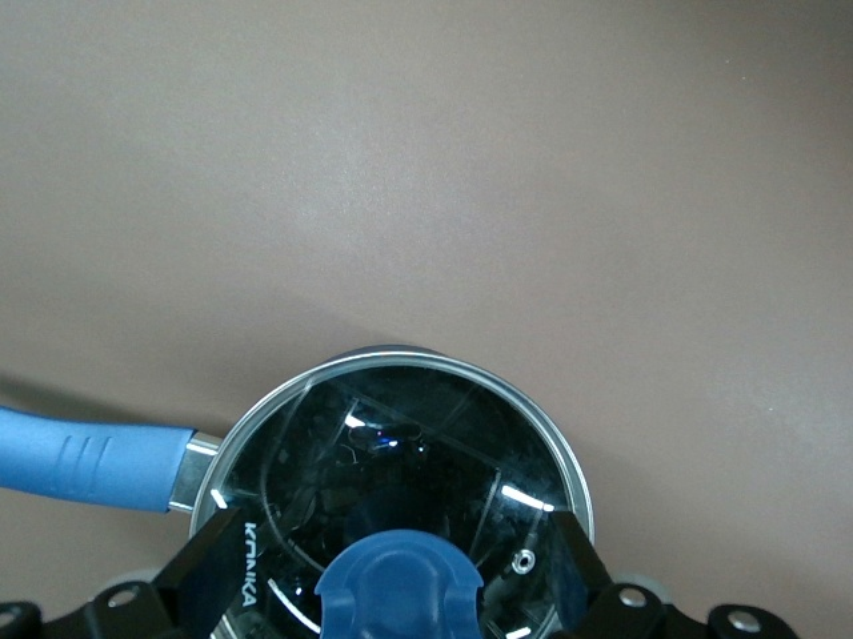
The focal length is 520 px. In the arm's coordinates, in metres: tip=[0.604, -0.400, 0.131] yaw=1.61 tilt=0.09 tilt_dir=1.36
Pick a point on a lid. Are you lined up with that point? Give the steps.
Lid: pixel (380, 439)
Going straight down, the gripper lands at: (394, 448)
Gap right in the picture ≈ -0.006 m
Gap up in the picture ≈ 0.004 m
Picture right, in the arm's axes = (cos(yaw), sin(yaw)) = (cos(1.61), sin(1.61)) = (-0.039, 0.999)
Picture up, in the arm's axes = (-sin(yaw), cos(yaw)) = (-0.999, -0.039)
Move = gap right × picture right + gap up × picture up = -0.006 × (-0.039, 0.999) + 0.004 × (-0.999, -0.039) = (-0.004, -0.006) m
New position = tip + move = (0.604, -0.400) + (-0.004, -0.006) = (0.600, -0.406) m
Distance to move = √((-0.004)² + (-0.006)²) = 0.007 m
Lined up (within 0.02 m)? 0.007 < 0.02, so yes
